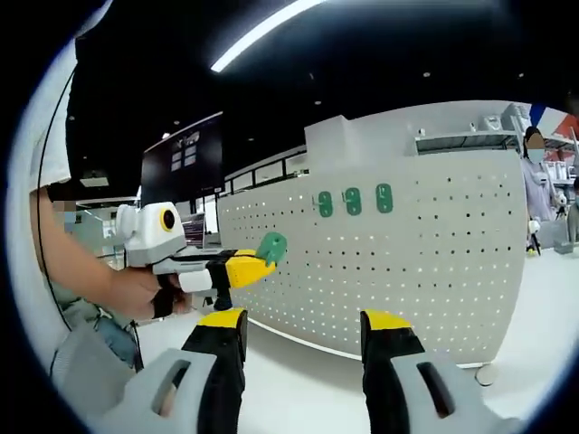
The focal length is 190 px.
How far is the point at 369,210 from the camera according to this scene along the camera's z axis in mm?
284

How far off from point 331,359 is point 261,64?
2668 mm

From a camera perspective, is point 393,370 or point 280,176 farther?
point 280,176

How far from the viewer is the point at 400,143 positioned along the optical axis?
229.3cm

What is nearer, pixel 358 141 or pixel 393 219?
pixel 393 219

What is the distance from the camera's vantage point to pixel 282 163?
3987 millimetres

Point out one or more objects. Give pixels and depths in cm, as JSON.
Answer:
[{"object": "white tabletop", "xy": [308, 380], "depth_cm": 26.6}]

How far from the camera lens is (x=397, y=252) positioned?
0.262 m

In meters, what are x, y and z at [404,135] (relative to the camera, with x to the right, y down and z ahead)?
(1.484, -1.241, 2.236)

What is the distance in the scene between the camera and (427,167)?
223 mm

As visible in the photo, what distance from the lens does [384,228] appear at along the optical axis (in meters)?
0.272

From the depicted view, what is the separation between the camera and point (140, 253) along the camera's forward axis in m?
0.147

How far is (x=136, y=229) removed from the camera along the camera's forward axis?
151mm

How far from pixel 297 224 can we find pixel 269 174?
421.8cm

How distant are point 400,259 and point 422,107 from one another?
116.37 inches

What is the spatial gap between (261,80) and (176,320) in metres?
2.687

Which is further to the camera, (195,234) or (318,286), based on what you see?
(195,234)

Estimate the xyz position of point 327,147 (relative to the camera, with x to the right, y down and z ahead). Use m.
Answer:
(0.417, -1.172, 2.841)
